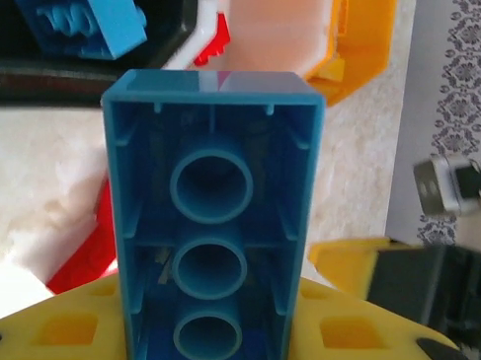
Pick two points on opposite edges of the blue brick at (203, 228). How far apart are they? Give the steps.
Physical size ≈ 3.1 cm
Endpoints: (116, 228), (306, 228)
Apparent size = 306 - 116 = 190 px
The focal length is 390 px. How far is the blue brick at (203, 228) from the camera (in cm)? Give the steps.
Distance = focal length · physical size / apparent size = 390 · 3.1 / 190 = 6.4 cm
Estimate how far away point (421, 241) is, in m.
0.719
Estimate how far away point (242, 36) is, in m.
0.289
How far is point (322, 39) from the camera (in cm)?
25.1
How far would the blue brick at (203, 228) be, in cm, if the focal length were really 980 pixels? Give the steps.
Distance = focal length · physical size / apparent size = 980 · 3.1 / 190 = 16.0 cm
